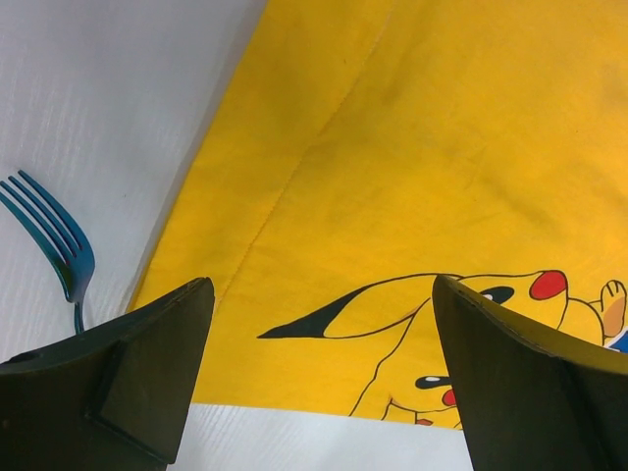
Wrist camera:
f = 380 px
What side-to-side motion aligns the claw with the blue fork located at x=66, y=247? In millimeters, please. 110 mm left
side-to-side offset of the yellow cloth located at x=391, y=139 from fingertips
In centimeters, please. 3.2 cm right
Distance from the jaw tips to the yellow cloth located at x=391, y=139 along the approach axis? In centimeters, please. approximately 7.0 cm
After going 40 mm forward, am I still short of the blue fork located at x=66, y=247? no
